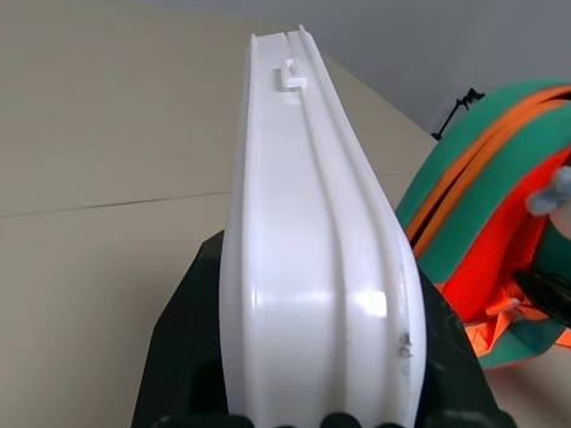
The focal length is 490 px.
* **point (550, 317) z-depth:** 37 centimeters
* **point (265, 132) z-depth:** 11 centimeters
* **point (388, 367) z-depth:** 7 centimeters
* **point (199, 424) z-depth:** 6 centimeters
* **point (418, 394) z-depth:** 7 centimeters
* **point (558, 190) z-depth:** 31 centimeters
